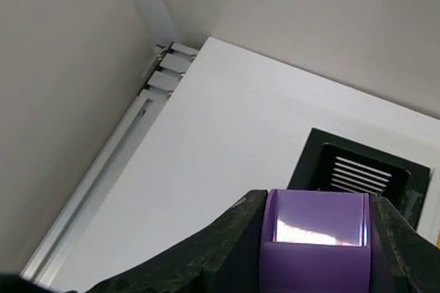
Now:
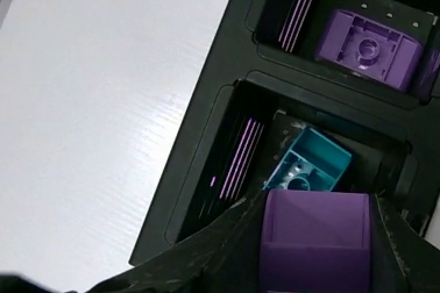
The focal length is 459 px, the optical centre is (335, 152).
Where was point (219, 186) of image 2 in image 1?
out of view
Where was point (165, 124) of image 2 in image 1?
hidden
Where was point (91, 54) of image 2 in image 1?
[155, 234]
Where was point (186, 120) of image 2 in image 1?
hidden
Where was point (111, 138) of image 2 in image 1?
out of view
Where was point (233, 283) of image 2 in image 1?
on the gripper
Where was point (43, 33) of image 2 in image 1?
[123, 219]
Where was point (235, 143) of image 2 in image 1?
hidden
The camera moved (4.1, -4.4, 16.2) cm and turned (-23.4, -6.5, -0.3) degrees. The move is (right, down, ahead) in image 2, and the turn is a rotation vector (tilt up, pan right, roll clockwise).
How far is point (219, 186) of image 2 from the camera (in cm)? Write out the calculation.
Same point in image 1: out of view, so can't triangulate
Depth ≈ 21.0 cm
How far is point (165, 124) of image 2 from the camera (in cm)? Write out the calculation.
Same point in image 1: hidden, so can't triangulate
Depth ≈ 31.4 cm
